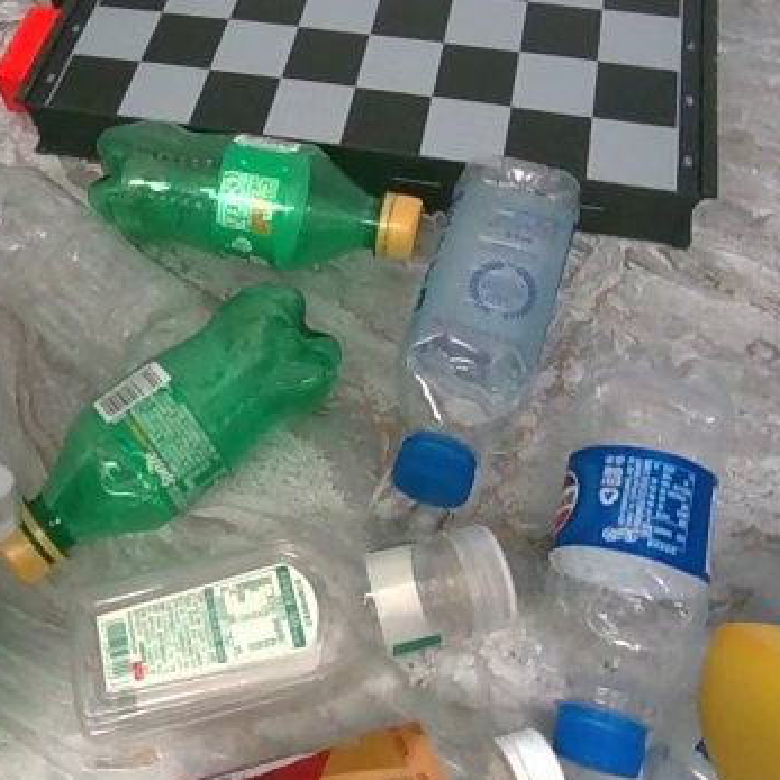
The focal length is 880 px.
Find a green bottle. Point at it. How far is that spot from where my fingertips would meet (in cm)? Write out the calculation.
Where the fingertips would meet: at (271, 675), depth ~ 9.3 cm
Green bottle: at (176, 425), depth ~ 34.8 cm
Ahead = object depth - fingertip depth = 34.8 - 9.3 = 25.5 cm
Right of the fingertips ~ -3.5 cm
Down from the fingertips ~ -0.2 cm
Straight-line distance = sqrt(ahead**2 + right**2 + down**2) = sqrt(25.5**2 + (-3.5)**2 + (-0.2)**2) = 25.7 cm
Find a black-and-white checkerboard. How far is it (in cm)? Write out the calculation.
Location: (405, 48)
Edges: (70, 3), (711, 99)
Apparent size = sqrt((711 - 70)**2 + (99 - 3)**2) = 648 px
Actual size ~ 34.9 cm
Distance = focal length * actual size / apparent size = 880 * 34.9 / 648 = 47.4 cm
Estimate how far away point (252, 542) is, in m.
0.381
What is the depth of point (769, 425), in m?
0.387
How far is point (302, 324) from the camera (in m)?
0.374
